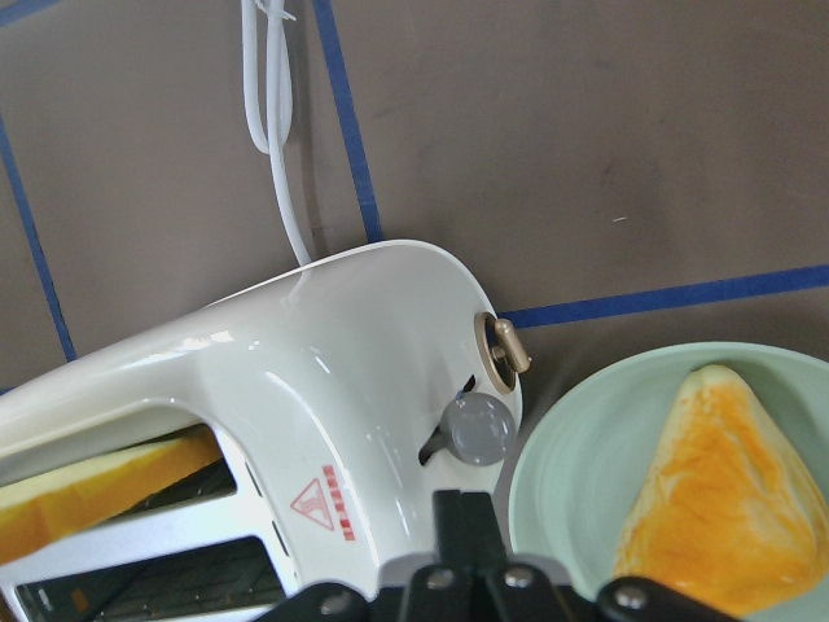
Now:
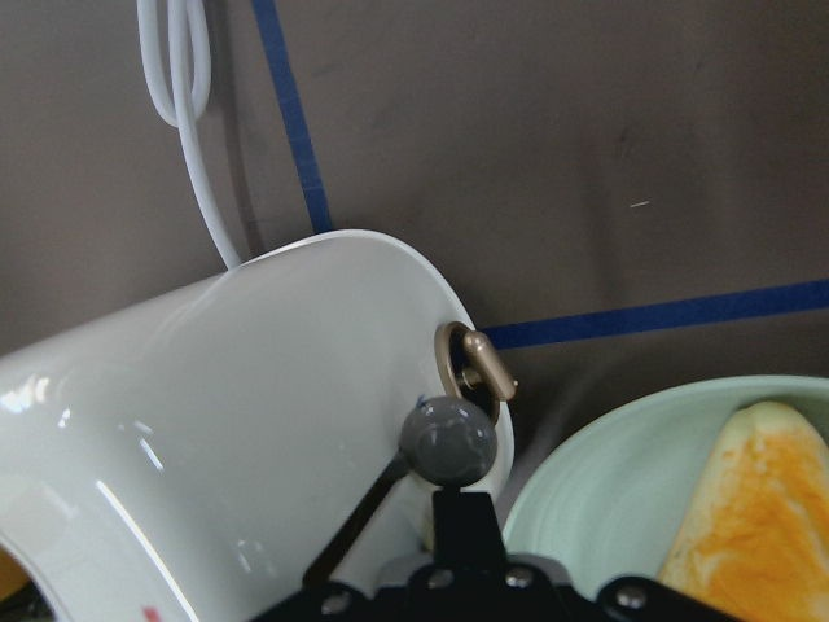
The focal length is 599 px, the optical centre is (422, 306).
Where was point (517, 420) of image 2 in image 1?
[526, 386]
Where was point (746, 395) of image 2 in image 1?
[698, 360]
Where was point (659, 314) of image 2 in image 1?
[634, 301]
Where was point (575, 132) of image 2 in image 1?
[573, 165]
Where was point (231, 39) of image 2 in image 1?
[308, 87]
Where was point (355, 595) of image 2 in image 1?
on the gripper
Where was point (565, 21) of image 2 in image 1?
[566, 85]
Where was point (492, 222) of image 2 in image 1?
[509, 231]
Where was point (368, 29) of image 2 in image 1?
[418, 84]
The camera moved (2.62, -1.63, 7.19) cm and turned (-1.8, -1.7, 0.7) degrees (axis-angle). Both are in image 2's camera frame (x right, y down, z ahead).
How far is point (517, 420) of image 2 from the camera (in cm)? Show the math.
Match in image 1: (526, 386)
Lens distortion: small
Corrected for the turn = (526, 386) rotated by (1.8, 1.7, -0.7) degrees = (545, 366)
Shift in y = 366 - 420 = -54 px
Pixels from centre = 366 - 306 = 60 px
Depth = (focal length * move down - pixels from centre * move ahead) / shift = (599 * (-1.63) - 60 * 7.19) / (-54) = (-976.37 - 431.4) / (-54) = -1407.77 / (-54) = 26.1 cm
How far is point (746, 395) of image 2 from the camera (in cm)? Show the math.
Match in image 1: (698, 360)
Lens distortion: small
Corrected for the turn = (698, 360) rotated by (1.8, 1.7, -0.7) degrees = (720, 338)
Shift in y = 338 - 395 = -57 px
Pixels from centre = 338 - 306 = 32 px
Depth = (focal length * move down - pixels from centre * move ahead) / shift = (599 * (-1.63) - 32 * 7.19) / (-57) = (-976.37 - 230.08) / (-57) = -1206.45 / (-57) = 21.2 cm
